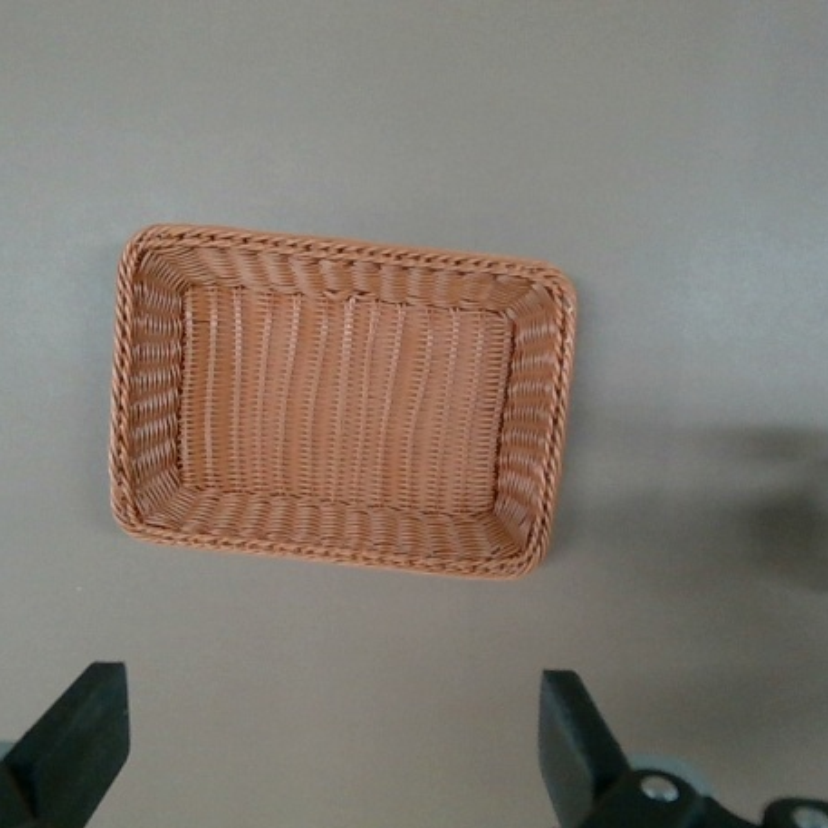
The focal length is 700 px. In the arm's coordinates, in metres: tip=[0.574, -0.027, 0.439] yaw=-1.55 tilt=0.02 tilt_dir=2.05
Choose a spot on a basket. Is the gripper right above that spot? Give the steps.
Basket: at (330, 399)
Going straight down, the gripper lands at: (376, 466)
Error right in the image ≈ -0.038 m
Error up in the image ≈ 0.057 m
Image right, in the arm's axes = (cos(yaw), sin(yaw)) = (cos(-1.55), sin(-1.55)) = (0.021, -1.000)
Image up, in the arm's axes = (-sin(yaw), cos(yaw)) = (1.000, 0.021)
Move = error right × image right + error up × image up = -0.038 × (0.021, -1.000) + 0.057 × (1.000, 0.021) = (0.056, 0.039) m
Target = tip + move = (0.574, -0.027) + (0.056, 0.039) = (0.630, 0.012) m
Distance to move = √(0.056² + 0.039²) = 0.068 m
Lined up (within 0.02 m)? 0.068 ≥ 0.02, so no
